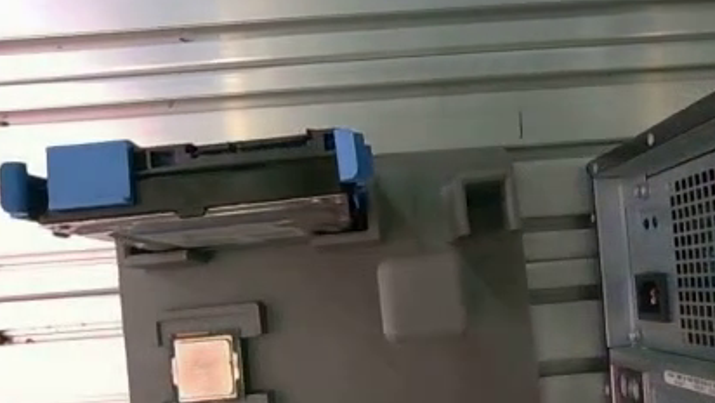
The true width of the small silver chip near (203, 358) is 3 cm.
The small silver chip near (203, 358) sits 35 cm from the camera.
